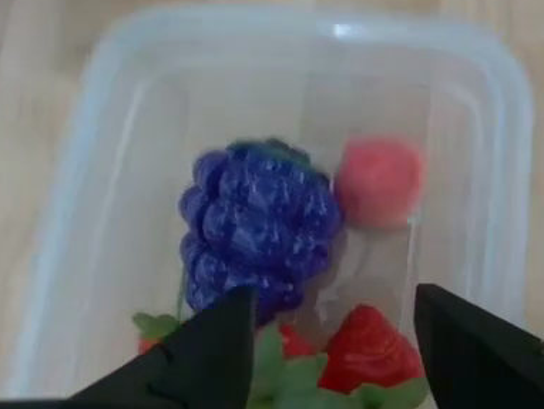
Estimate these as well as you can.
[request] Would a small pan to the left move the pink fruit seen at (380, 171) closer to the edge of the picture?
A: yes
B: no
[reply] A
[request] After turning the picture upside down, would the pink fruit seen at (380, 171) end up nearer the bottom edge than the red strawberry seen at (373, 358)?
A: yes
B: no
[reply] A
